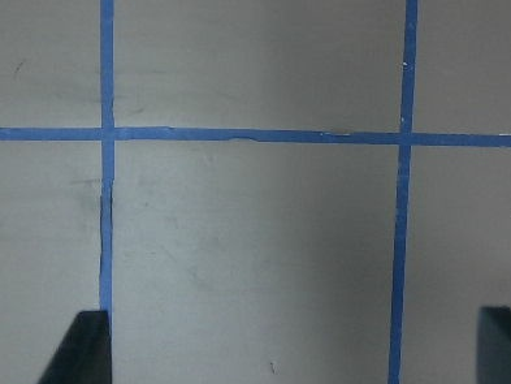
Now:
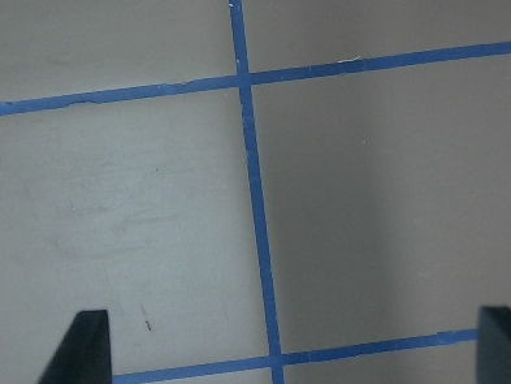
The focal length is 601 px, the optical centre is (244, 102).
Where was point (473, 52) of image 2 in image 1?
out of view
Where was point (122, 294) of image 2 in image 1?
[251, 334]
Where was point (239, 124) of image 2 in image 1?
[394, 181]
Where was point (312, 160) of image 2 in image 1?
[459, 227]
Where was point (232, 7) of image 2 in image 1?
[405, 65]
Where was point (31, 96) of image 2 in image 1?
[194, 125]
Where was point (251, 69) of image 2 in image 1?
[414, 129]
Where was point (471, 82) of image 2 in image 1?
out of view
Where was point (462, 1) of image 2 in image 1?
out of view
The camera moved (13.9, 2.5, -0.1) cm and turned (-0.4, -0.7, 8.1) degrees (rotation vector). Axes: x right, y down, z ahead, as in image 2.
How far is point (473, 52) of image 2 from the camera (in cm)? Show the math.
In image 1: out of view, so can't triangulate
Estimated depth ~ 48.7 cm
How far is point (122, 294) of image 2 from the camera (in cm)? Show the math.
In image 1: (251, 334)
Lens distortion: small
Without the rotation = (251, 334) rotated by (0.4, 0.7, -8.1) degrees = (291, 326)
Parallax in x = 291 - 122 = 169 px
Pixels from centre = 291 - 244 = 47 px
Depth = (focal length * move right - pixels from centre * move ahead) / parallax = (601 * 13.9 - 47 * (-0.1)) / 169 = (8353.9 - (-4.7)) / 169 = 8358.6 / 169 = 49.5 cm
